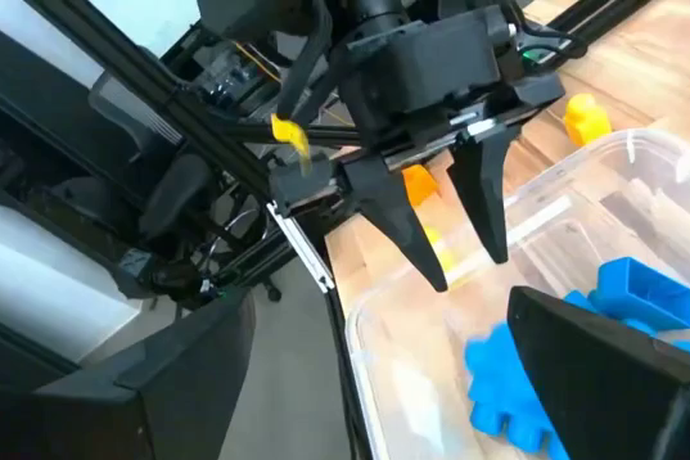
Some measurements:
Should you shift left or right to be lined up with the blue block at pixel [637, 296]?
Right.
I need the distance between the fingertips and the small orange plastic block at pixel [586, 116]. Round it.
Roughly 43 centimeters.
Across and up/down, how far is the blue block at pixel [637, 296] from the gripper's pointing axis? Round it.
Right 22 centimeters, down 10 centimeters.
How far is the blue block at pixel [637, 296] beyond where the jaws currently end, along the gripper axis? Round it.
Roughly 19 centimeters.
